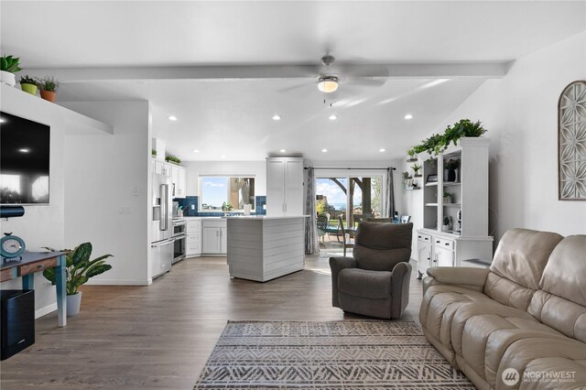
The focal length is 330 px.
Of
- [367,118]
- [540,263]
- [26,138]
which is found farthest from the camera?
[367,118]

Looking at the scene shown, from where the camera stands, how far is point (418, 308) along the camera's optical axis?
3.91m

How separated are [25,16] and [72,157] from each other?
8.05ft

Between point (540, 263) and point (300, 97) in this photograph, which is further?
point (300, 97)

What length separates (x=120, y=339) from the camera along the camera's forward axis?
118 inches

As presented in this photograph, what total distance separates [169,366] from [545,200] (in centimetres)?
396

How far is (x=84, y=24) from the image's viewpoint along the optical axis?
120 inches

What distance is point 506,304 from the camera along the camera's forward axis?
2650 mm

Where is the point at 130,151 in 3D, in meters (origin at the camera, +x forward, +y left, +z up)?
(4.93, 2.40, 0.64)

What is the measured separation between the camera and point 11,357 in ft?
8.67

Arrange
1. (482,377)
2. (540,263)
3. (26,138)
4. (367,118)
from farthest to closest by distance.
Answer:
1. (367,118)
2. (26,138)
3. (540,263)
4. (482,377)

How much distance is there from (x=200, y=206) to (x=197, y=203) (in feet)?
0.32

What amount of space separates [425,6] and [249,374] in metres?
3.25

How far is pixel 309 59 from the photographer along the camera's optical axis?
3.86m

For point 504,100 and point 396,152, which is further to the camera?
point 396,152

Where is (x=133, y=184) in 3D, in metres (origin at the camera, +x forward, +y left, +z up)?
(4.93, 2.37, 0.16)

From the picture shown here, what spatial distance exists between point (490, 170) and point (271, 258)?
3.44m

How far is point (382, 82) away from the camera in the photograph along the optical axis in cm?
389

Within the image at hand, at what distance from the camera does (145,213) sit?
194 inches

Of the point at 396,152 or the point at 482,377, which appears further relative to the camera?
the point at 396,152

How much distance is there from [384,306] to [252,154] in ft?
17.2

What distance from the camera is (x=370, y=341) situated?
2.94 meters

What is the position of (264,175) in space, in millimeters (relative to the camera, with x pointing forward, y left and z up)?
(8383, 726, 495)
